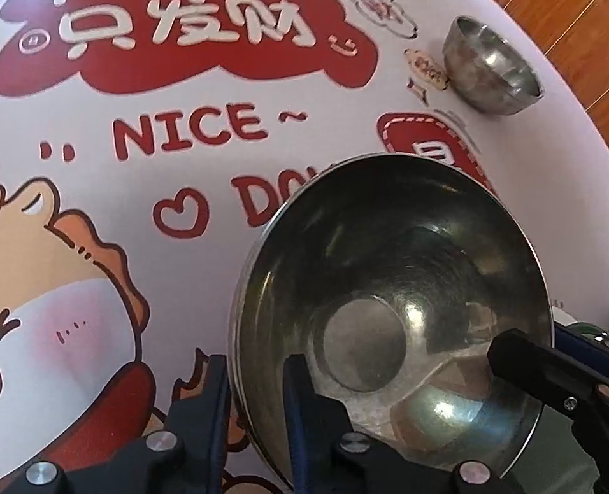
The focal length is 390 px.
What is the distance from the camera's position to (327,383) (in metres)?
0.15

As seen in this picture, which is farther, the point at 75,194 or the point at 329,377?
the point at 75,194

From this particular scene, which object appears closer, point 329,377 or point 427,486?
point 427,486

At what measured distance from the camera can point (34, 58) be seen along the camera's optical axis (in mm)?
205

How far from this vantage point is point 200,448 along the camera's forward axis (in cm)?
7.3

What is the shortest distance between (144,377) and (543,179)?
39.1cm

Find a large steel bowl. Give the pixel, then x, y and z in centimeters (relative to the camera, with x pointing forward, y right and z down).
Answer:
[387,309], at (16.5, 3.6, 2.6)

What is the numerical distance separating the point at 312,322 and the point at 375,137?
167 millimetres

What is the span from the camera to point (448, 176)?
0.451ft

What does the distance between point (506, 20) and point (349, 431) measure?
2.483 ft

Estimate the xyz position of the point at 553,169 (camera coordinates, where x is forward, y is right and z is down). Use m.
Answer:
(0.366, 0.279, -0.088)

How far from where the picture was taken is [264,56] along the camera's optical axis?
0.27 m

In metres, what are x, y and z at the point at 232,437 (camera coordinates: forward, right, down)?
(0.158, -0.030, 0.085)

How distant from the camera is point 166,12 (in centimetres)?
26.3

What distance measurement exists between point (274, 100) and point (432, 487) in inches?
9.53

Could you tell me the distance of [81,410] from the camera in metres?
0.14

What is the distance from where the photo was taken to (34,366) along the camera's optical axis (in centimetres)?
13.8
